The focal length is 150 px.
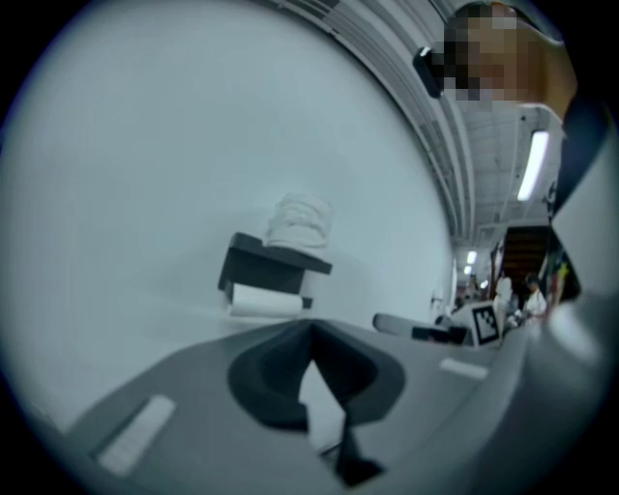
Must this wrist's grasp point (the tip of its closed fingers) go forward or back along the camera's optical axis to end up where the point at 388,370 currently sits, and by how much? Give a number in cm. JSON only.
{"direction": "back", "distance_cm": 6.1}

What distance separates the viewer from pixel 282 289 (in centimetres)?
30.0

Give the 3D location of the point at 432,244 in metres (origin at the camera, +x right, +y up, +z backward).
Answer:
(1.146, 0.024, -1.142)

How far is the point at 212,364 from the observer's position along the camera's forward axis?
0.051 meters

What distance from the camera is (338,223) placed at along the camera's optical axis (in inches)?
16.13

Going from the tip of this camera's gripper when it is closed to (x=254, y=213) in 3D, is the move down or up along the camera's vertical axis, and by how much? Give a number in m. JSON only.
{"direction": "up", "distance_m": 0.121}

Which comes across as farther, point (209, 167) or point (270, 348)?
point (209, 167)

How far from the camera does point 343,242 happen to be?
16.52 inches

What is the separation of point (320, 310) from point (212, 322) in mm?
254

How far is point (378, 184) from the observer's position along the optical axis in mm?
557

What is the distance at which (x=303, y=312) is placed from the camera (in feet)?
1.096

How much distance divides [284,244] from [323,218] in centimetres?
7.9

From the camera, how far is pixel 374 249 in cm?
51.6

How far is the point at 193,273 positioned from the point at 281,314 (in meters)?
0.169

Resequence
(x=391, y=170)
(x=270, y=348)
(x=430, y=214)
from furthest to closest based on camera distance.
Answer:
(x=430, y=214)
(x=391, y=170)
(x=270, y=348)

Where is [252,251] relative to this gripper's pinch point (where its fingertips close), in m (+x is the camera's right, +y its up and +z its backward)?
(-0.083, 0.047, -0.071)

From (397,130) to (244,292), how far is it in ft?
4.309

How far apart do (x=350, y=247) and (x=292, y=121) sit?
402mm

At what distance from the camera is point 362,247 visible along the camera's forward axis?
472mm

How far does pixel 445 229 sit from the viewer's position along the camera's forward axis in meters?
1.763

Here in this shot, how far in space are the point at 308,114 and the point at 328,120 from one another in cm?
8.7

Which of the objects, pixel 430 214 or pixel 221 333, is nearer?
pixel 221 333

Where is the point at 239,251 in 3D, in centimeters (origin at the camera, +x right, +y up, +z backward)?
(-13.0, -0.9, -25.0)

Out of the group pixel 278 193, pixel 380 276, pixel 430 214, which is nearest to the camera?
pixel 278 193

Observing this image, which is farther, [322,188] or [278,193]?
[322,188]

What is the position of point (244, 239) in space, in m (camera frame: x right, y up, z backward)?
(-0.085, 0.009, -0.175)

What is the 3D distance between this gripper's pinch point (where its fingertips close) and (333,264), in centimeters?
28.9
